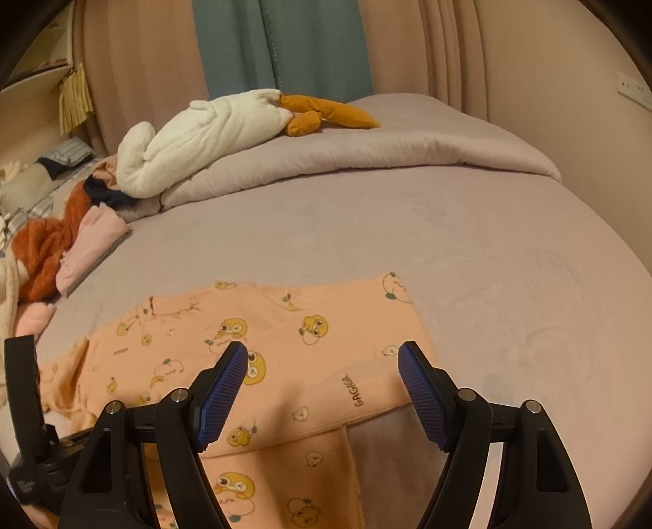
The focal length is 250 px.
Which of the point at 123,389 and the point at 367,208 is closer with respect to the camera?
the point at 123,389

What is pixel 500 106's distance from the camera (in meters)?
0.832

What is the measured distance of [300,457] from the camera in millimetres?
141

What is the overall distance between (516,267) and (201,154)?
0.630 metres

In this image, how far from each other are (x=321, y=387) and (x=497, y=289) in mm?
201

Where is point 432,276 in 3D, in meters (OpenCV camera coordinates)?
(0.113, -0.004, 0.250)

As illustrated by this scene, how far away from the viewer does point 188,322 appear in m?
0.247

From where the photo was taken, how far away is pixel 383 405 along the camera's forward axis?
0.155 meters

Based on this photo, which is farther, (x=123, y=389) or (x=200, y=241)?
(x=200, y=241)

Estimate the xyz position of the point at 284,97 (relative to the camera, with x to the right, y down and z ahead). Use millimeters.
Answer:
(-114, -515, 564)

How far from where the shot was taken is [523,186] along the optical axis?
1.233ft

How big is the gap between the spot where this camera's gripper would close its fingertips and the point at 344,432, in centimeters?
6.9

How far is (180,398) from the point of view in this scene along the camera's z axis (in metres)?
0.068

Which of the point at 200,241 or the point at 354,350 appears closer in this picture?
the point at 354,350

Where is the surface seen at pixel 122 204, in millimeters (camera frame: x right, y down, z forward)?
(-549, -206, 495)

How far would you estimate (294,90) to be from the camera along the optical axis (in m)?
0.925

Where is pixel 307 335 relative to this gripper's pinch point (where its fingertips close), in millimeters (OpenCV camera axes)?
(-16, 10, 79)

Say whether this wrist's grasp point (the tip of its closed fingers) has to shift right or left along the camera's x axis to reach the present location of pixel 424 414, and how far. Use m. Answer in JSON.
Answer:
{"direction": "right", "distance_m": 0.036}

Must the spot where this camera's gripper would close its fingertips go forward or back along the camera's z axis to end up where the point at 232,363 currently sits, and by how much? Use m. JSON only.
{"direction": "back", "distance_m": 0.034}

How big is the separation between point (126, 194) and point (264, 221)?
0.425m

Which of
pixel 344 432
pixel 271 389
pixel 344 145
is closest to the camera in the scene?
pixel 344 432

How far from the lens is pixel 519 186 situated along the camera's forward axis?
375mm

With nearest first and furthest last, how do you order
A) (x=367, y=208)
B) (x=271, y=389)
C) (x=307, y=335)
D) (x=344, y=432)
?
(x=344, y=432) → (x=271, y=389) → (x=307, y=335) → (x=367, y=208)

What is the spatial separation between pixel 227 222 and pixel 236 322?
0.246 m

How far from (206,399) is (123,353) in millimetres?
263

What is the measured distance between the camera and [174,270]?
1.105ft

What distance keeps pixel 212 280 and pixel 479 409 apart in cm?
31.5
